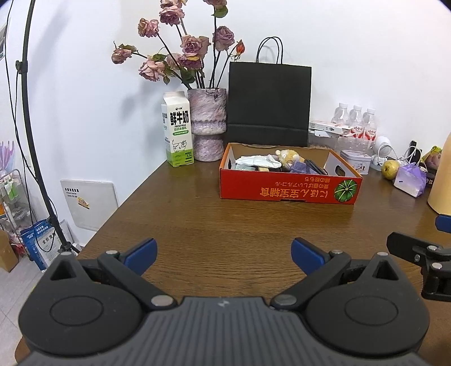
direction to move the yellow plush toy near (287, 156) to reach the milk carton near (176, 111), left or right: left
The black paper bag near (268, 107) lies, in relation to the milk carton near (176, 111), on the right side of it in the image.
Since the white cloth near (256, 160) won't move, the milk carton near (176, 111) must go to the right in the image to meet it.
